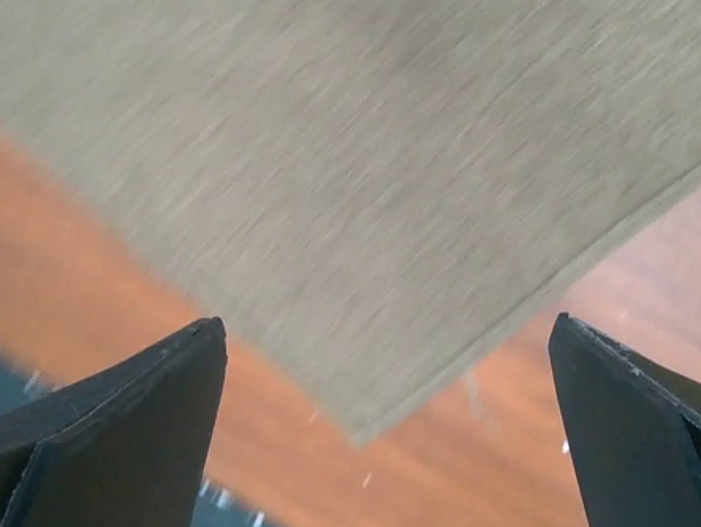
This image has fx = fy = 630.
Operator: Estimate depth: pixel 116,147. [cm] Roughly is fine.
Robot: 30cm
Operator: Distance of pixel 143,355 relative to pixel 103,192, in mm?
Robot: 217mm
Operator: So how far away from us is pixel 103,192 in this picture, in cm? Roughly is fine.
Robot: 31cm
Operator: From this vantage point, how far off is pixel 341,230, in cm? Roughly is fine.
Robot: 29cm
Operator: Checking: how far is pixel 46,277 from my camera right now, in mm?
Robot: 345mm
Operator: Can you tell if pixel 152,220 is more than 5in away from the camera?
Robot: yes
